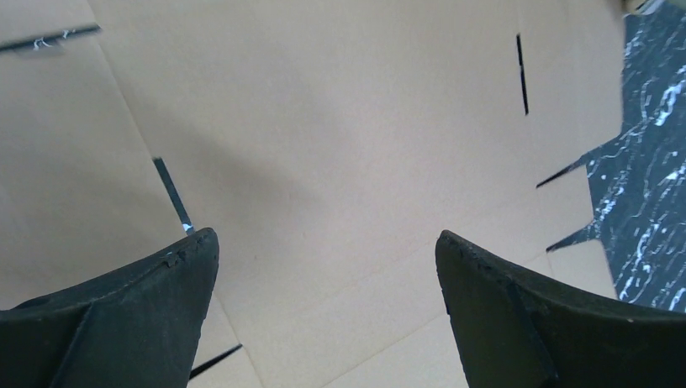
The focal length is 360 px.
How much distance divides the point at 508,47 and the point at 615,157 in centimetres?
18.3

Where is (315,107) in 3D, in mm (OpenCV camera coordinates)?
(-16, -50, 208)

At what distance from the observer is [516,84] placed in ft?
0.907

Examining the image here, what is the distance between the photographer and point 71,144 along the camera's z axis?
160 millimetres

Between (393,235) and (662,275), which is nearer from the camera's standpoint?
(393,235)

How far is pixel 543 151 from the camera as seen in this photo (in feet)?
1.002

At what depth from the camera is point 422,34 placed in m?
0.231

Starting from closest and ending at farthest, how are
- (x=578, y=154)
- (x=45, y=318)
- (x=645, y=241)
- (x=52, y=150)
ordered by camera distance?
(x=45, y=318) < (x=52, y=150) < (x=578, y=154) < (x=645, y=241)

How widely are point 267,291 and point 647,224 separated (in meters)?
0.429

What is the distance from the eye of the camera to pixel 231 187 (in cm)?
19.6

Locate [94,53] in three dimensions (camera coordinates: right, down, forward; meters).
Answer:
(-0.111, -0.063, 0.157)

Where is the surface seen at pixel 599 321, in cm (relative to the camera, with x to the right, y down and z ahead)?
(4.3, 2.1, 6.2)

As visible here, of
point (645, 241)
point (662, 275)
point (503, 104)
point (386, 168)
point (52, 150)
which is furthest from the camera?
point (662, 275)

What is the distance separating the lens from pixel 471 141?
267 mm

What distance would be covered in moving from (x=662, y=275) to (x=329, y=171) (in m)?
0.471

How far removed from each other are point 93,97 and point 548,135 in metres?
0.318

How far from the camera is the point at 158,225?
0.183 meters

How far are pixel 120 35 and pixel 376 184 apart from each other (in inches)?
6.24

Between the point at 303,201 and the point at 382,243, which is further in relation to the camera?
the point at 382,243

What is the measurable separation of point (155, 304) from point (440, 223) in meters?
0.213

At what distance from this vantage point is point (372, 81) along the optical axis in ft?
0.726

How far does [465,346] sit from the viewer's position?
0.391 feet
